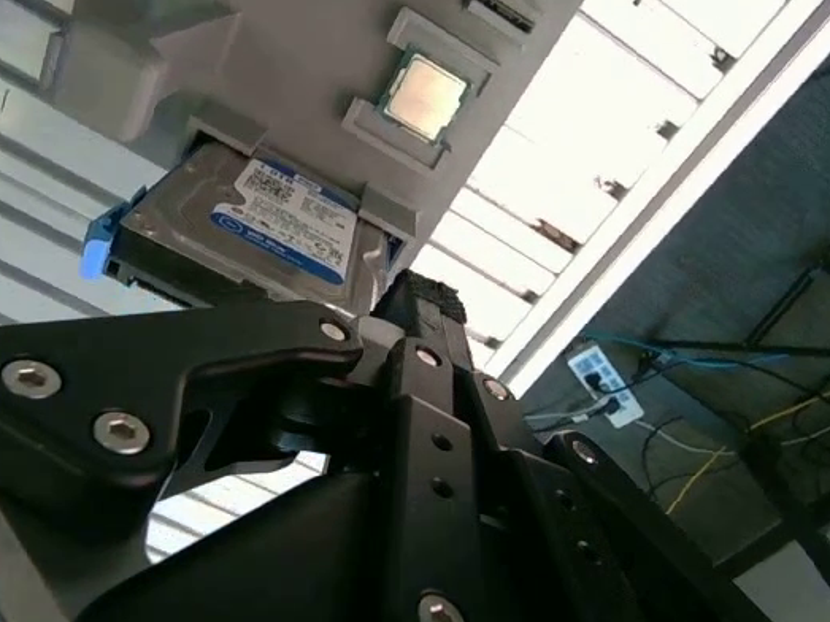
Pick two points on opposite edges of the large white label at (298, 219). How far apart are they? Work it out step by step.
Physical size ≈ 5.7 cm
Edges: (236, 188), (351, 246)
Size in pixels = √((351 - 236)² + (246 - 188)²) = 129 px
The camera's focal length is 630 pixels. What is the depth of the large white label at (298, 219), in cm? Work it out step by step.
Depth = focal length · physical size / size in pixels = 630 · 5.7 / 129 = 27.8 cm
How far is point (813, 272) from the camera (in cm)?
123.3
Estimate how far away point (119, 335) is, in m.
0.089
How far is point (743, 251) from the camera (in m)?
1.244
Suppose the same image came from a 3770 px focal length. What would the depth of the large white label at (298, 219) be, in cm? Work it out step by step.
Depth = focal length · physical size / size in pixels = 3770 · 5.7 / 129 = 166.6 cm
